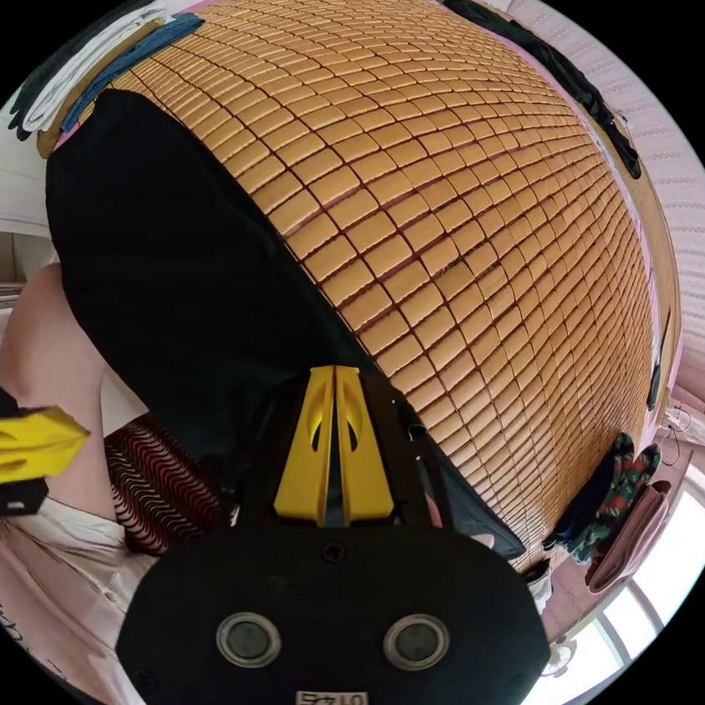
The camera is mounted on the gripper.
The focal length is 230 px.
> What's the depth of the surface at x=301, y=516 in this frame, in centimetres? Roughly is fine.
5 cm
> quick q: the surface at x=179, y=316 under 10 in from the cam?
yes
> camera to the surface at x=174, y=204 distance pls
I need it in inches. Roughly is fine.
5 in
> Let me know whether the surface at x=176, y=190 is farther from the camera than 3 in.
yes
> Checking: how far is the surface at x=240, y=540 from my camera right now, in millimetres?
40 mm
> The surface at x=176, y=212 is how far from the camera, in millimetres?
138 mm
